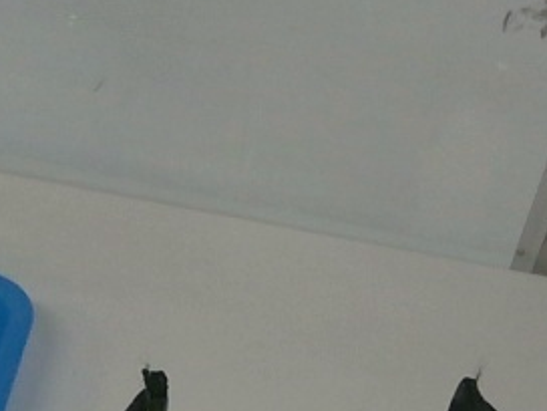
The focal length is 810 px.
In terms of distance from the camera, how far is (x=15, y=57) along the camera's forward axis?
60.5 cm

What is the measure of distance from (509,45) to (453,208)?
0.441 ft

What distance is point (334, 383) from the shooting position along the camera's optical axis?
0.522 meters

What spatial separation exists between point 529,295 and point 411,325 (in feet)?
0.383

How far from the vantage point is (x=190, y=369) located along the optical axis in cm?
50.0

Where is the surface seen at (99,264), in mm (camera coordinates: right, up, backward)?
(-121, -42, -555)

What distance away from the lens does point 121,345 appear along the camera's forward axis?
501 millimetres

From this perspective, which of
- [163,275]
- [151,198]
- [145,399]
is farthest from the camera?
[151,198]

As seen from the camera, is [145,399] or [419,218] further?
[419,218]

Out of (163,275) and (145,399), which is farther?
(163,275)

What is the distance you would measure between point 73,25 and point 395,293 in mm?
312

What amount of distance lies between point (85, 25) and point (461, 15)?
27.9 cm

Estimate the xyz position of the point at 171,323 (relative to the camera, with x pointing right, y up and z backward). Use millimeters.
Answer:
(-67, -78, -528)

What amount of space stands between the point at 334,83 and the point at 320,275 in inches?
5.77

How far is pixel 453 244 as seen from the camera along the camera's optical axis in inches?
26.63

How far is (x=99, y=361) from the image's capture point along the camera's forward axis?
1.594 ft

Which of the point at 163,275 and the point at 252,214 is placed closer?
the point at 163,275

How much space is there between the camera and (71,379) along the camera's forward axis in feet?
1.542

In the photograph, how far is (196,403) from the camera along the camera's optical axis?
0.479 m

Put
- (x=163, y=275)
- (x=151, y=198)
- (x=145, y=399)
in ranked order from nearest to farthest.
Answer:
(x=145, y=399), (x=163, y=275), (x=151, y=198)

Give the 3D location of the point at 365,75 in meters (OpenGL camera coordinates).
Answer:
(0.069, 0.098, -0.623)

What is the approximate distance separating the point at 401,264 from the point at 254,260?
11.9 centimetres

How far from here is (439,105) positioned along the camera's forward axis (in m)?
0.635
